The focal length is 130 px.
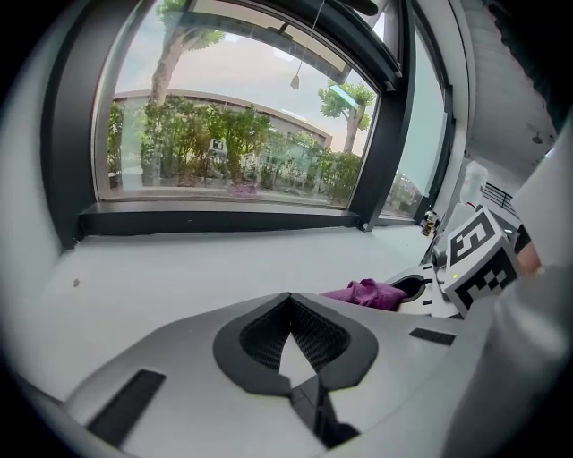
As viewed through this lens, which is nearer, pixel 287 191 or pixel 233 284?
pixel 233 284

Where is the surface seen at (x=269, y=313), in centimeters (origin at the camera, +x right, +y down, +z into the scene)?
(-1.1, 5.1, 7.2)

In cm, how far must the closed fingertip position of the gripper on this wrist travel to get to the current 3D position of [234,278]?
12.9

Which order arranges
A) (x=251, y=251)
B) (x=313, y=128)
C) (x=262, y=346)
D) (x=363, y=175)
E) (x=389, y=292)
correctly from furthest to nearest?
(x=363, y=175) → (x=313, y=128) → (x=251, y=251) → (x=389, y=292) → (x=262, y=346)

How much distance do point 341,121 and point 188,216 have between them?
556mm

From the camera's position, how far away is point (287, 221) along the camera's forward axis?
0.363 meters

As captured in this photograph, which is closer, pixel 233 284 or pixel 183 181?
pixel 233 284

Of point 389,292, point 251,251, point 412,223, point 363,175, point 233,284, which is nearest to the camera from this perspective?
point 389,292

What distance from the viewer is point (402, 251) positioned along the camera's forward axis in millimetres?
459

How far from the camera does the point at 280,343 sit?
8.3cm

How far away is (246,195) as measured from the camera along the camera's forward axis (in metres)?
0.368

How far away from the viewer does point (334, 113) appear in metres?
0.367

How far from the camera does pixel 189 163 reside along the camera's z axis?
265 millimetres

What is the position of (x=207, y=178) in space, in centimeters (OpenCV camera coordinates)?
(-20.3, -12.5, 30.1)

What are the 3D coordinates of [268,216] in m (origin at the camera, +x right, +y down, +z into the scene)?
(-0.048, -0.029, 0.327)

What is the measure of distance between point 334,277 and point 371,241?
0.312 metres

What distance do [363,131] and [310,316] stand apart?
669mm

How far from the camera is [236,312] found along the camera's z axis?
0.068 meters

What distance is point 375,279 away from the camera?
27.3cm

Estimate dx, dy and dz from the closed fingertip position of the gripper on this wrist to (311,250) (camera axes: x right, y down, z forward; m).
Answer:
(0.047, 0.001, 0.207)

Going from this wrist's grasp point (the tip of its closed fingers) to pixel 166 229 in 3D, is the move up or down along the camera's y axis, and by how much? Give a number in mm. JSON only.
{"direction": "up", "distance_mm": 50}

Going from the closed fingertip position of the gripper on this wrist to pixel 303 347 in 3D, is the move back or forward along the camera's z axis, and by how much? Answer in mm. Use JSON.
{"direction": "back", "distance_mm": 30}

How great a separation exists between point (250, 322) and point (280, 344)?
48 mm

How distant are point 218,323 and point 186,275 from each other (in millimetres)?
167

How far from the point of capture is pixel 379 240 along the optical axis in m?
0.503

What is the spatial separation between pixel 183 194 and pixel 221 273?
0.236 meters
